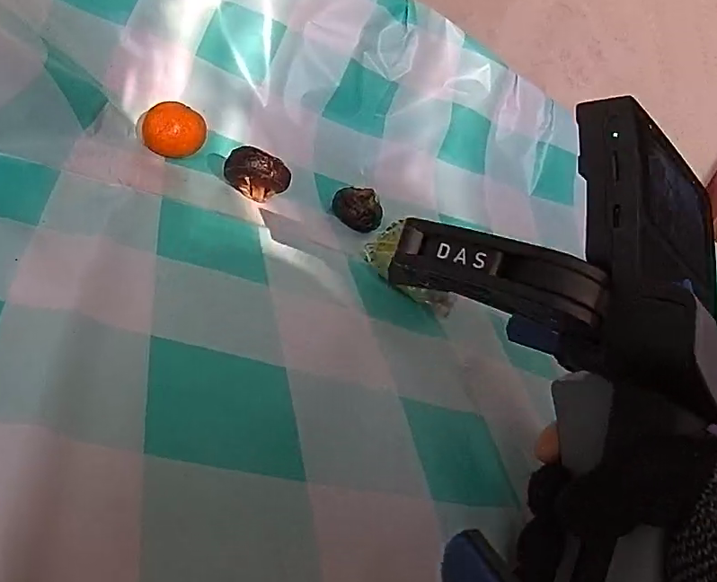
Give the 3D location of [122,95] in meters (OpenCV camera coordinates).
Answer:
(-0.149, -0.137, 0.334)

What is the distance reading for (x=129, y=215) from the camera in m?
0.254

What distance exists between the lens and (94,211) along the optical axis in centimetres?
24.1

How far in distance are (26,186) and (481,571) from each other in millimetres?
251

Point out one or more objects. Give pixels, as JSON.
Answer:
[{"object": "green fruit", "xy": [385, 249]}]

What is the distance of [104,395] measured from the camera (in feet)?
0.527

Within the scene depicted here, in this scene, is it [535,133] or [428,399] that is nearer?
[428,399]

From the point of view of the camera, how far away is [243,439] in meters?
0.179

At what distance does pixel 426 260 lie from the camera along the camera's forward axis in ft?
0.714

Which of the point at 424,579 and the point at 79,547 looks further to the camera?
the point at 424,579

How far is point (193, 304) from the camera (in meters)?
0.223

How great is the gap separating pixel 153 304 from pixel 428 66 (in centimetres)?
35.2

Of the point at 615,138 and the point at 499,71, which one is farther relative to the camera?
the point at 499,71

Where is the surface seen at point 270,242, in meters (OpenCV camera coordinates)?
(-0.047, -0.027, 0.303)

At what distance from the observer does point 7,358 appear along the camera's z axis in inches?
5.89

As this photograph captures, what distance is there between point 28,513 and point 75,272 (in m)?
0.111

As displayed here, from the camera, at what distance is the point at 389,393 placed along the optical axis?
0.246 meters

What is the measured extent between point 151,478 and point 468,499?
0.132 m
